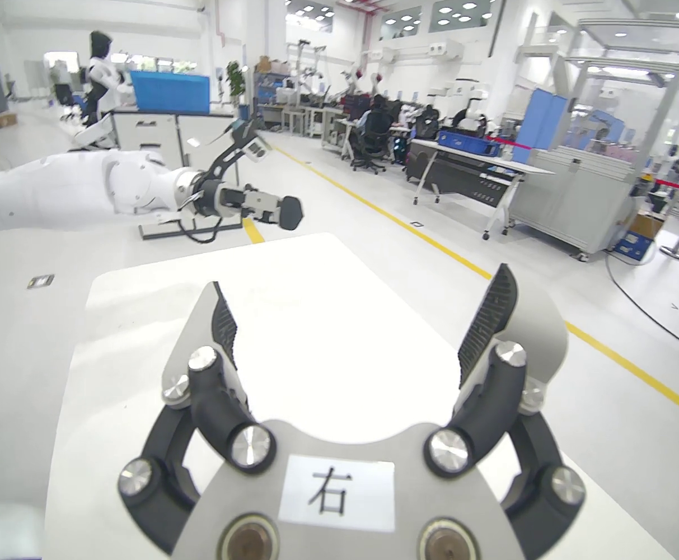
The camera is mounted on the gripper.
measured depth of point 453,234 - 265 centimeters
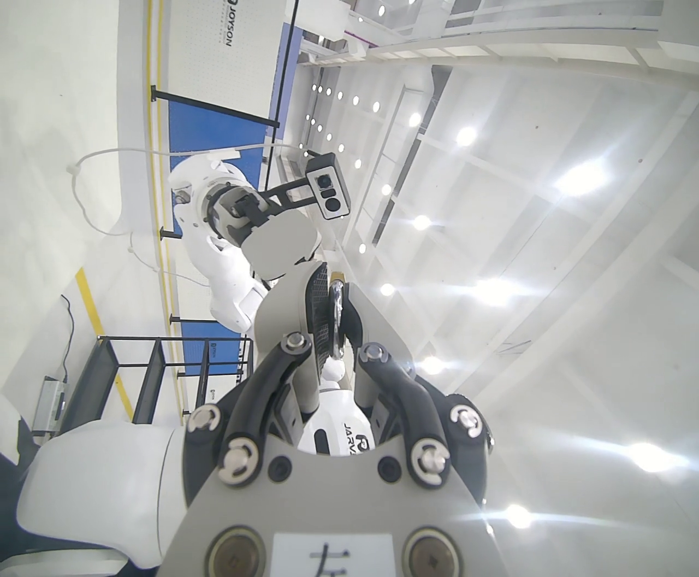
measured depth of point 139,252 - 266 centimeters
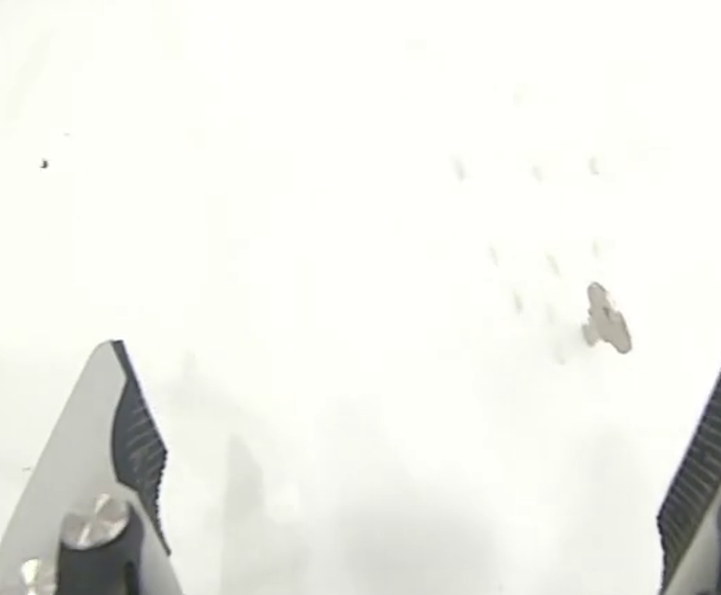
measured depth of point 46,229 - 23 centimeters
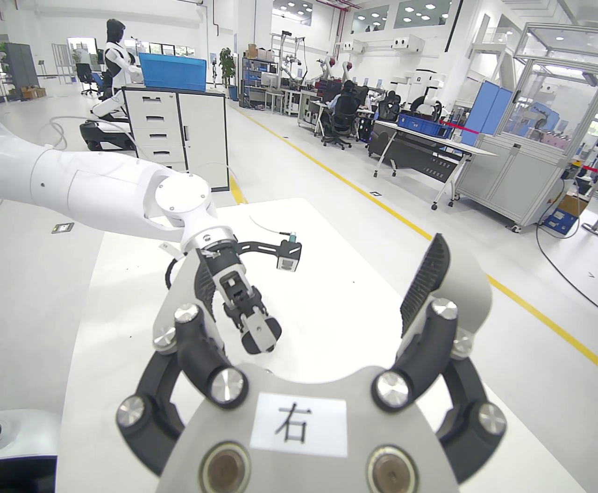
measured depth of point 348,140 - 544 centimeters
